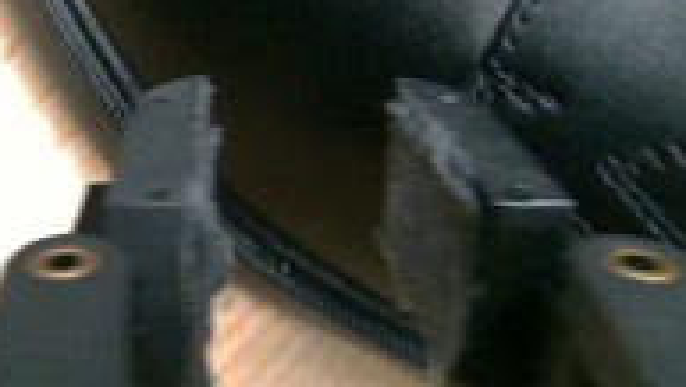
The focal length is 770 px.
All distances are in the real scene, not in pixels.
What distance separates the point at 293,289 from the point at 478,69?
50 millimetres

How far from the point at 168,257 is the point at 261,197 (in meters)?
0.047

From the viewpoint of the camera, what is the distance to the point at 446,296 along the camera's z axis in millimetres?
85

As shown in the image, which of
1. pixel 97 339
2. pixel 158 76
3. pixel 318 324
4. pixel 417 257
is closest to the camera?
pixel 97 339

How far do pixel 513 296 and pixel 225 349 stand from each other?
0.239 feet

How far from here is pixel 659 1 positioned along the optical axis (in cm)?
10.2

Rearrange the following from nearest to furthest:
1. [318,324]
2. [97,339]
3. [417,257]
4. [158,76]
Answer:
[97,339] → [417,257] → [158,76] → [318,324]

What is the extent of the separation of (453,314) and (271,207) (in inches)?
1.66

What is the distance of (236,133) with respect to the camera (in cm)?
11.2

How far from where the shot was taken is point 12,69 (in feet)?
0.436

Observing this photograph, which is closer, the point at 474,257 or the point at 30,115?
the point at 474,257

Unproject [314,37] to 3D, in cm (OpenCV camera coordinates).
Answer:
(-0.4, -2.2, 10.8)

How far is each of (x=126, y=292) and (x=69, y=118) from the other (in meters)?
0.079

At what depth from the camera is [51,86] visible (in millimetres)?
136

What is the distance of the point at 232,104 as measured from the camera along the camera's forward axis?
0.109 m

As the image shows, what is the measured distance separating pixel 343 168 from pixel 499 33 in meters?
0.027

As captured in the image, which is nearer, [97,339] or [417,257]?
[97,339]

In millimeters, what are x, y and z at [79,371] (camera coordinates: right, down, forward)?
(-20, 14, 57)

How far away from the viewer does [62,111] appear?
0.445 ft

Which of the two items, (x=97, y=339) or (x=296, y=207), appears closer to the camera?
(x=97, y=339)

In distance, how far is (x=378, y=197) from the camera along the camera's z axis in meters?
0.108

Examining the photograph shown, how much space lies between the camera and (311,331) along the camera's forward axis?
0.489 ft

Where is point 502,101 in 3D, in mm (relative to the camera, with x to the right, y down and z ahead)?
(18, -11, 93)
